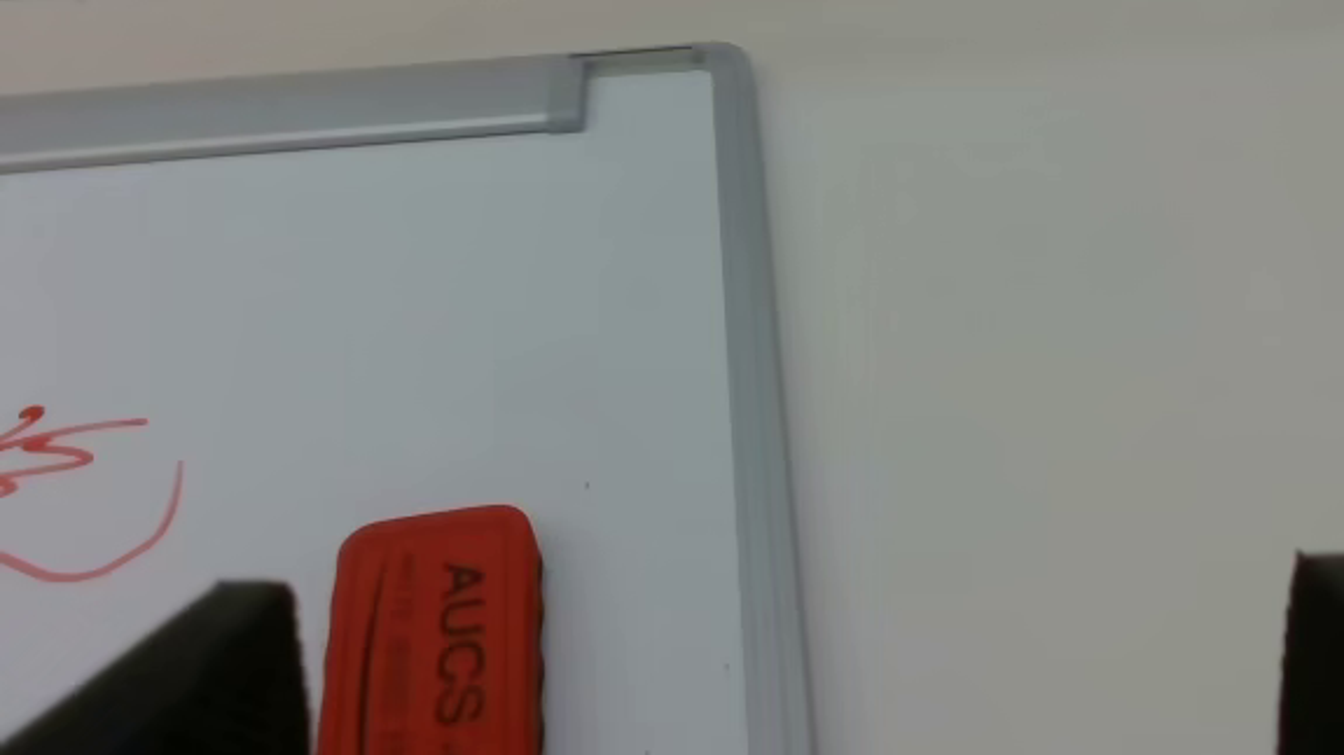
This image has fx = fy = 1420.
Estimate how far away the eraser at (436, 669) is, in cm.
38.0
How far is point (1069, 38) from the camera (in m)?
0.588
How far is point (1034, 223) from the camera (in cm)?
51.7
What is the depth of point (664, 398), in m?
0.470
